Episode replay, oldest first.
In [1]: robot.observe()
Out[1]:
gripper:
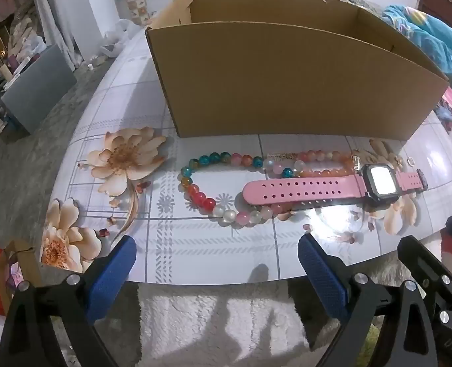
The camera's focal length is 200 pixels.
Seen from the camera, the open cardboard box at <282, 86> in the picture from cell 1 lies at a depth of 0.146 m.
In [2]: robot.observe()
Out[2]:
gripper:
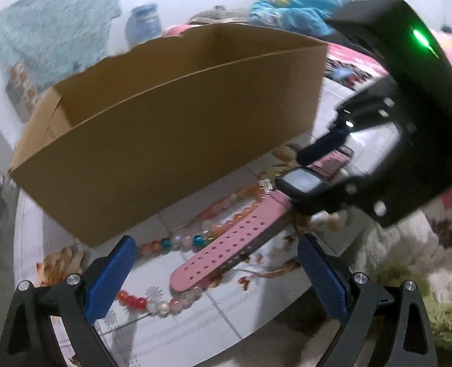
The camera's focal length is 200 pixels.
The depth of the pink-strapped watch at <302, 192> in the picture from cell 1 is 0.154 m.
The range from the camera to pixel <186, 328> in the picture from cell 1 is 0.120 m.
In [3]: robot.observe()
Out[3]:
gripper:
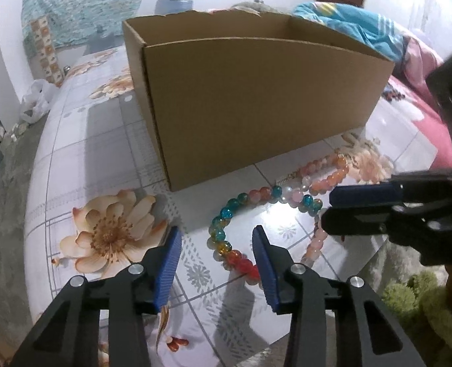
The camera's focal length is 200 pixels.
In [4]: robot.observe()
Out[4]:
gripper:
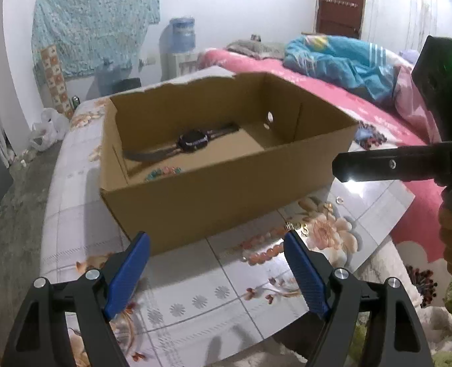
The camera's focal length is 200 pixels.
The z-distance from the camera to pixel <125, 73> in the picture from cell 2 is 0.267 m.
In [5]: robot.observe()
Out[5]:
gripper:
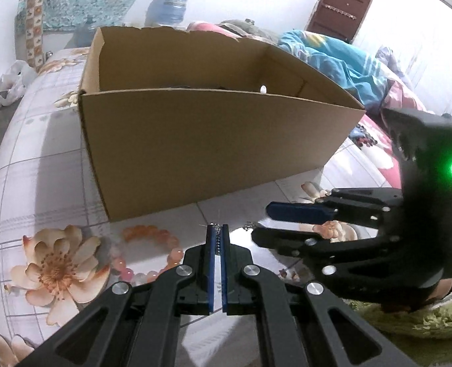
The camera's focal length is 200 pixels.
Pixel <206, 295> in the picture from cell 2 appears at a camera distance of 0.130 m.
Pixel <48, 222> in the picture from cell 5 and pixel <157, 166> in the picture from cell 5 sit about 0.116 m from each other.
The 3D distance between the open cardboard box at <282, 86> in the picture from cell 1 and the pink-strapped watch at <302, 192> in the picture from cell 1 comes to 0.086 m.
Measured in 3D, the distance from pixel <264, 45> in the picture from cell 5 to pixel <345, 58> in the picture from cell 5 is 0.637 m.
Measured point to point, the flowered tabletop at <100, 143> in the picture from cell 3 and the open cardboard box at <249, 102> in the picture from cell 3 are 0.166 m apart.
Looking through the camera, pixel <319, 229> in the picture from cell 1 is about 0.150 m away.
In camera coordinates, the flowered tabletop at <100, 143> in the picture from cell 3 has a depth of 0.190 m.
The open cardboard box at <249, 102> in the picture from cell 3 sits 0.129 m from the camera.
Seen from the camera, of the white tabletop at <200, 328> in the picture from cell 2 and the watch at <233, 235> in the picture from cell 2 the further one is the watch.
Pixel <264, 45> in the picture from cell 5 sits 0.307 m from the camera.
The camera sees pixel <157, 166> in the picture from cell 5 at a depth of 0.122 m.
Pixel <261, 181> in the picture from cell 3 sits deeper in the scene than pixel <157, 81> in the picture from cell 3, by 0.087 m.
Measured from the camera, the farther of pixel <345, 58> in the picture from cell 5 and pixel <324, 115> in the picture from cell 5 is pixel <345, 58> in the picture from cell 5.
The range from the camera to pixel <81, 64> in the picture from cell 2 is 1.368 m.
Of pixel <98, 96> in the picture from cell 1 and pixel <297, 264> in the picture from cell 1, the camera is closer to pixel <297, 264> in the picture from cell 1.
